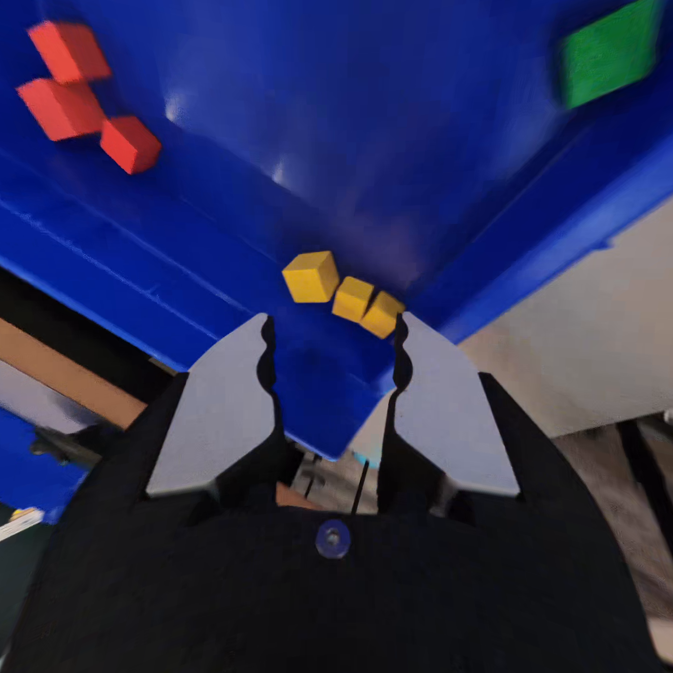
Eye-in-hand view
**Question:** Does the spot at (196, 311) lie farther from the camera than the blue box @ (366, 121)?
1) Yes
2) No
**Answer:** 1

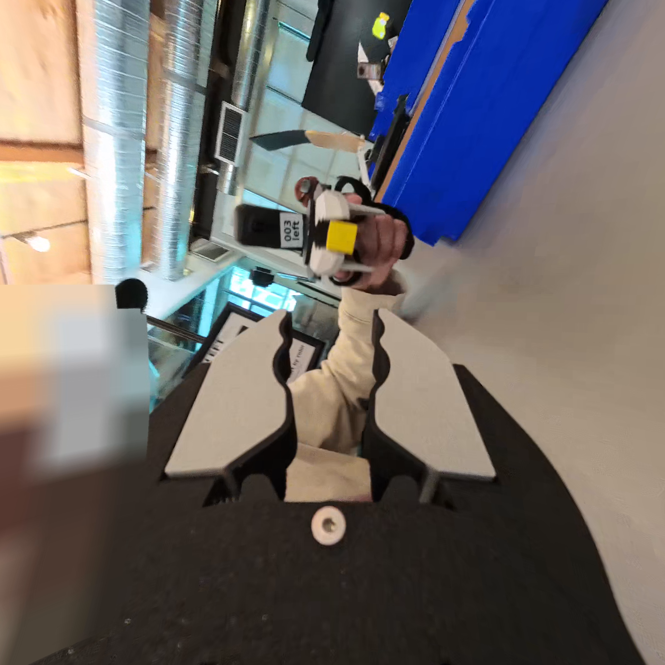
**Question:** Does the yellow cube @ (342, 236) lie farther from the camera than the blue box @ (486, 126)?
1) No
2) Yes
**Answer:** 1

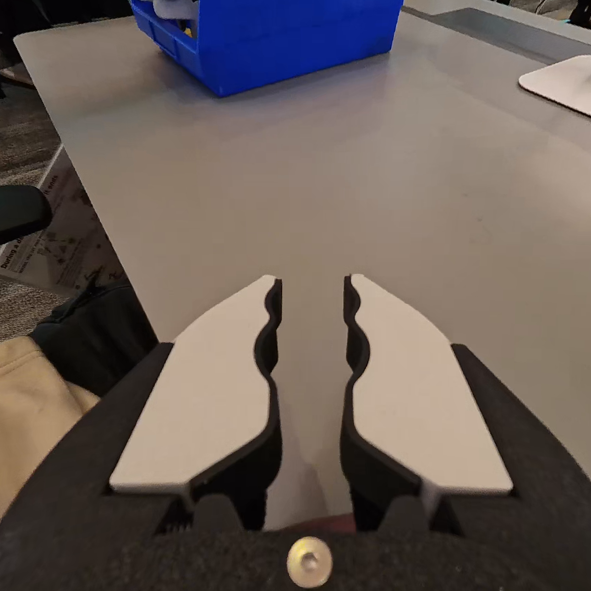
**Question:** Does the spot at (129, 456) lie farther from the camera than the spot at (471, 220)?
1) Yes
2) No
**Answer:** 2

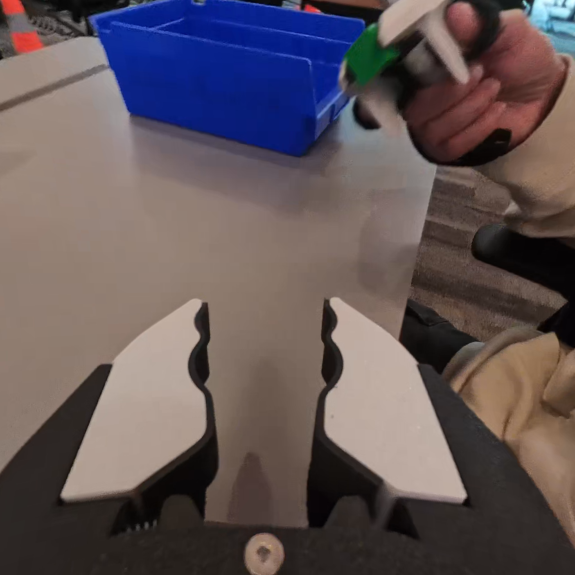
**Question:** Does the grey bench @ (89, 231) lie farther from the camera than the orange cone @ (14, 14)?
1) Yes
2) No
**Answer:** 2

